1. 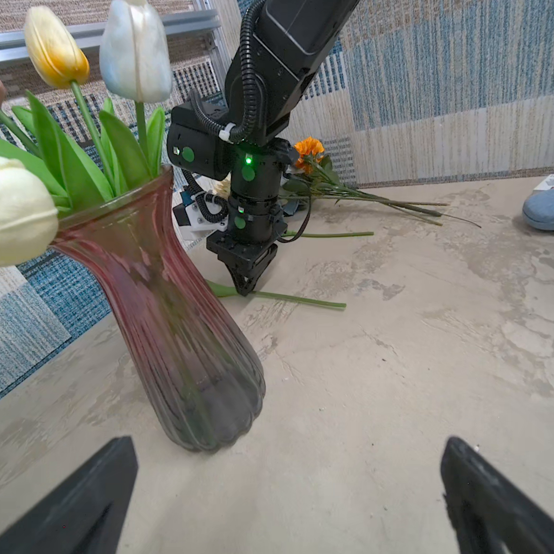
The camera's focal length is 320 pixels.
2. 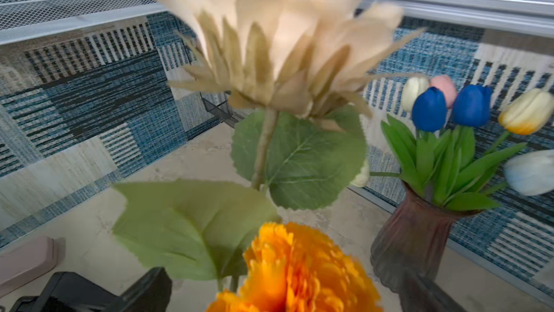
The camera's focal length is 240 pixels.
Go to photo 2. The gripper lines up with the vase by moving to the right.
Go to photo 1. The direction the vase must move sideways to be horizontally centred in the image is right.
